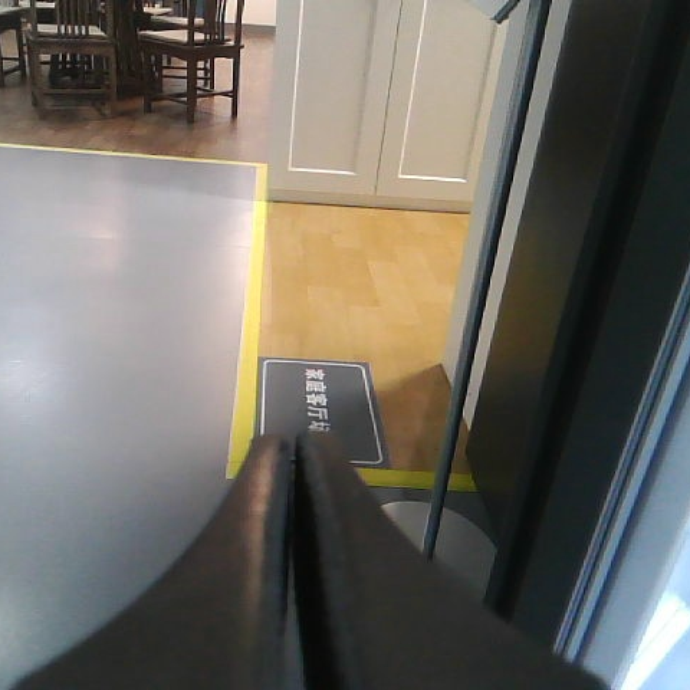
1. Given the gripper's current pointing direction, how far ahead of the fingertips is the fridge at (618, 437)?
About 27.8 centimetres
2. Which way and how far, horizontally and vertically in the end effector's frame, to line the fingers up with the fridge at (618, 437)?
20.7 centimetres to the right, 16.1 centimetres down
